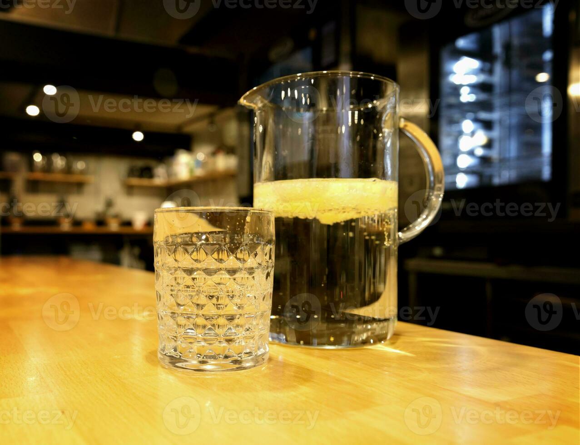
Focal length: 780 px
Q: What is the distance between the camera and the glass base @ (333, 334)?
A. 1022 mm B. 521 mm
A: B
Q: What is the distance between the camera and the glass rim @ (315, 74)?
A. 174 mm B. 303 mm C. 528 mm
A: C
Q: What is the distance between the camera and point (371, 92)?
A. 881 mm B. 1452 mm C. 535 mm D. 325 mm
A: C
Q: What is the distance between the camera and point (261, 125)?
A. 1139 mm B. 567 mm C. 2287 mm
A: B
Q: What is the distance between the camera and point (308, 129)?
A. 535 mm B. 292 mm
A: A
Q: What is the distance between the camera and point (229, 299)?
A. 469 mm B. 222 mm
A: A
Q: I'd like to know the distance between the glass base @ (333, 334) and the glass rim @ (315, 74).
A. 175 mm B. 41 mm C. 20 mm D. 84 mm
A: A
